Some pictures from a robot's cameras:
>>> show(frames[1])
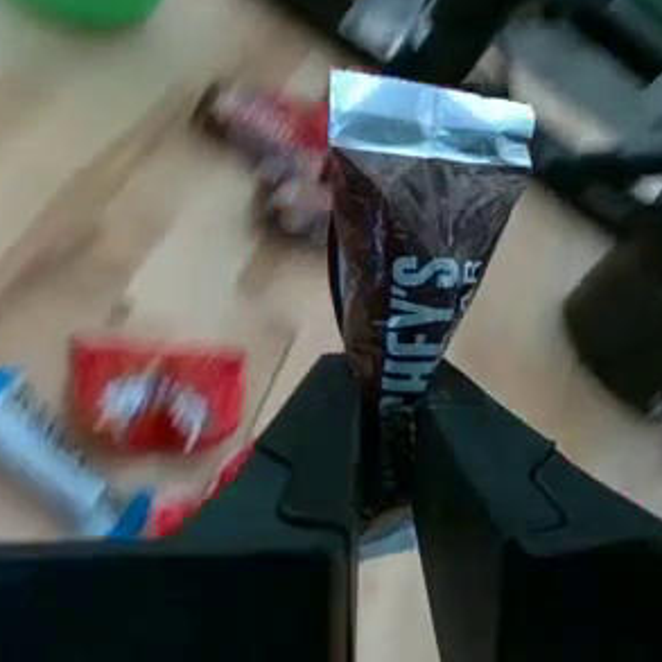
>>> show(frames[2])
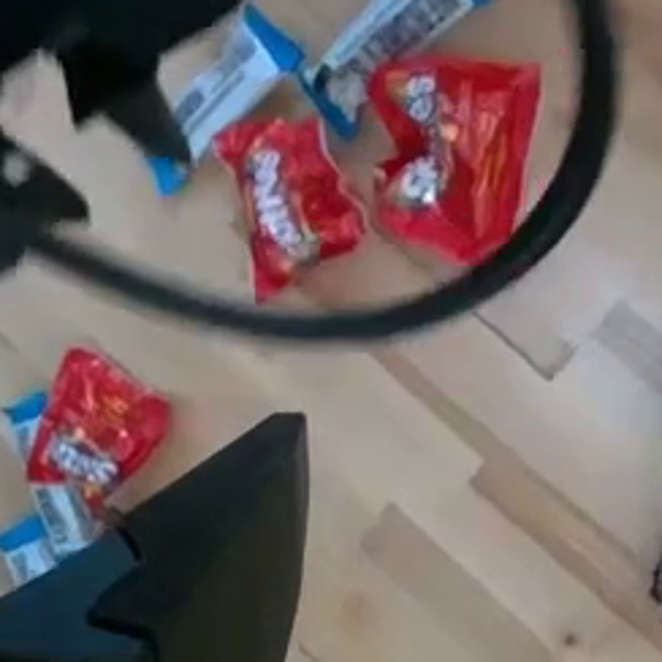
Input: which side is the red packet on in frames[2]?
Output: Right
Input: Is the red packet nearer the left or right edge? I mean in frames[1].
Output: Left
